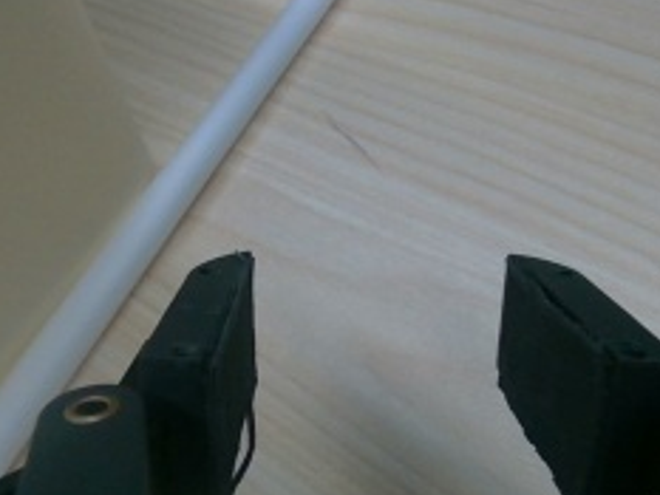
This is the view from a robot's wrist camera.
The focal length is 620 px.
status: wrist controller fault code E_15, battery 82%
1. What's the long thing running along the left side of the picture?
It's a smooth, pale white or bluish rod or tube.
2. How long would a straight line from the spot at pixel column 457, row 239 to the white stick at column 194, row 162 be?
7.8 centimetres
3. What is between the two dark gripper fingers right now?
Nothing is held between them, just the light wood-grain surface showing in the gap.
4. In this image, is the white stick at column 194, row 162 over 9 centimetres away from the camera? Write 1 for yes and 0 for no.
1
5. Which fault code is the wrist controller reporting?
E_15
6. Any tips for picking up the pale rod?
Turn the gripper so the jaws close across the rod's narrow width, and grip gently so it doesn't roll.
